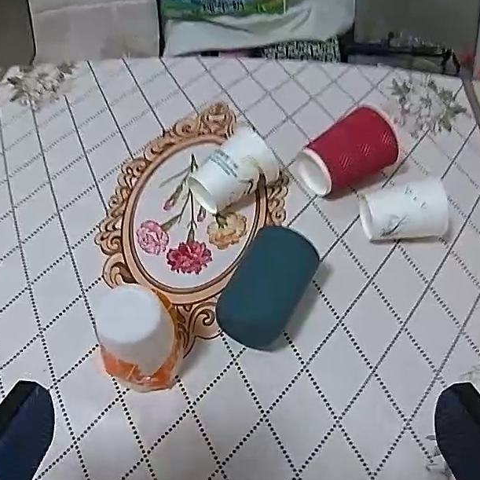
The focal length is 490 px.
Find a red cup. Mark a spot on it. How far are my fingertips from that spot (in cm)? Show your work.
Where the fingertips would meet: pixel (247, 382), depth ≈ 12.9 cm
Red cup: pixel (361, 143), depth ≈ 57.4 cm
Ahead = object depth − fingertip depth = 57.4 − 12.9 = 44.5 cm
Right of the fingertips ≈ 14.4 cm
Down from the fingertips ≈ -16.6 cm
Total distance = √(ahead² + right² + down²) = √(44.5² + 14.4² + (-16.6)²) = 49.6 cm
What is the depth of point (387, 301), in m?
0.507
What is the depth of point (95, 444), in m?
0.428
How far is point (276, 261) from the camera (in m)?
0.485
